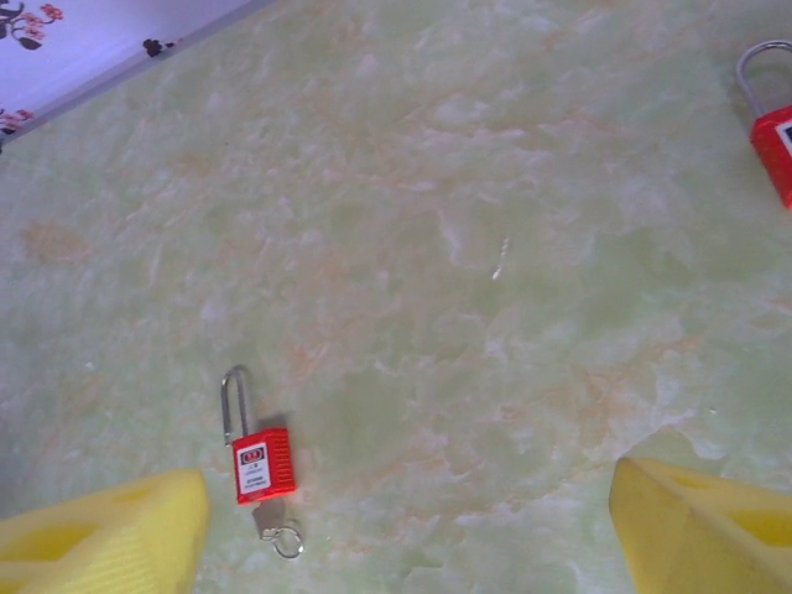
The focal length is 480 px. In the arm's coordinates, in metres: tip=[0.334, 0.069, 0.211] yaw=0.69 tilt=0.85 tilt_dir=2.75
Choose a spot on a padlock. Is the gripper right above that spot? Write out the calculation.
Padlock: pixel (771, 135)
Where the gripper would land: (582, 454)
Error right in the image ≈ 0.110 m
Error up in the image ≈ 0.146 m
Image right, in the arm's axes = (cos(yaw), sin(yaw)) = (cos(0.69), sin(0.69)) = (0.771, 0.637)
Image up, in the arm's axes = (-sin(yaw), cos(yaw)) = (-0.637, 0.771)
Move = error right · image right + error up · image up = 0.110 · (0.771, 0.637) + 0.146 · (-0.637, 0.771) = (-0.008, 0.183) m
Target = tip + move = (0.334, 0.069) + (-0.008, 0.183) = (0.326, 0.252) m
Distance to move = √((-0.008)² + 0.183²) = 0.183 m
Lined up (within 0.02 m)? 0.183 ≥ 0.02, so no
